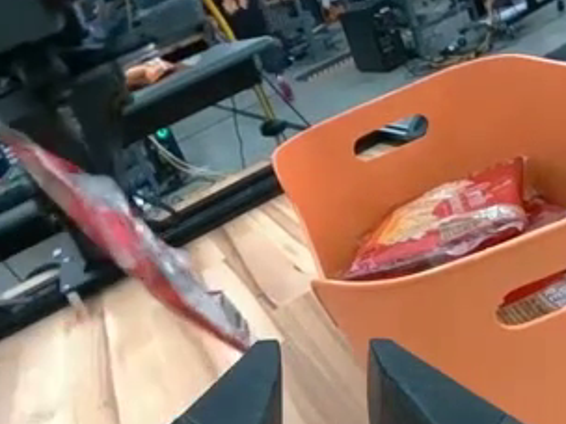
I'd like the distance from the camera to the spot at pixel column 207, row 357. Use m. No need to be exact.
0.45m
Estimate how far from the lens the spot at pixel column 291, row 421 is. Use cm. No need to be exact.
35cm
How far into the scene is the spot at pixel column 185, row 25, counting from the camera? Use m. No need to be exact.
0.34m
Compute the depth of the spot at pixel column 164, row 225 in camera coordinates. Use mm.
730mm
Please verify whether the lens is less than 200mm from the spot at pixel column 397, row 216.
no
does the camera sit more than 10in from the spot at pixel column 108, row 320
yes
